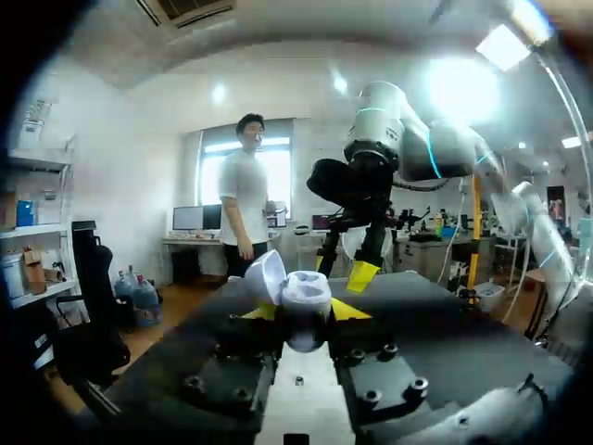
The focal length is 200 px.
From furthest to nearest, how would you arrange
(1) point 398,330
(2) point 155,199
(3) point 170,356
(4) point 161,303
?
(2) point 155,199 → (4) point 161,303 → (1) point 398,330 → (3) point 170,356

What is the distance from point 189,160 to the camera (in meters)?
2.814

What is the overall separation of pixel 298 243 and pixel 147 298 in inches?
73.55

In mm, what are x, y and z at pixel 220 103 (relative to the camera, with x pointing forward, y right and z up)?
(2101, -1151, 1689)

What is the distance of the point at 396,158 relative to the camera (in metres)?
0.257

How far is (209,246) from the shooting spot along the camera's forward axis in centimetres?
282.4

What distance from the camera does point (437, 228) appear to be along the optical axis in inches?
57.39

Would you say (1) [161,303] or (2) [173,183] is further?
(2) [173,183]

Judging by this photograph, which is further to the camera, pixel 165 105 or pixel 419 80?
pixel 165 105

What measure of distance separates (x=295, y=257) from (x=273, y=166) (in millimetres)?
1421

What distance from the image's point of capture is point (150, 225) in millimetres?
2068

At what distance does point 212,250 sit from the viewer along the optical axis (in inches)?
111.35

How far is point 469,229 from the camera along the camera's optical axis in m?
2.296

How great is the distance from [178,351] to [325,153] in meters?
2.944

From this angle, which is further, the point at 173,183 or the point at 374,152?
the point at 173,183

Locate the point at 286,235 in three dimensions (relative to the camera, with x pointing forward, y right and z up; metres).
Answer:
(2.729, -0.257, -0.129)

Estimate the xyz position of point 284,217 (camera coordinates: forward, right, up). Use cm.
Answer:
(257.3, -26.6, 12.4)

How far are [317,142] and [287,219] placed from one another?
1265mm

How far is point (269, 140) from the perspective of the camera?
281.7cm

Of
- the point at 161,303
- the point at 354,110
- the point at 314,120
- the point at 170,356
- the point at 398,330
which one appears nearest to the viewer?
the point at 170,356

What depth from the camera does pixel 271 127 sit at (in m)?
2.792

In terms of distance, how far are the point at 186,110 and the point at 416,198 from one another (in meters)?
3.686

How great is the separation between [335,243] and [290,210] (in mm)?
2575
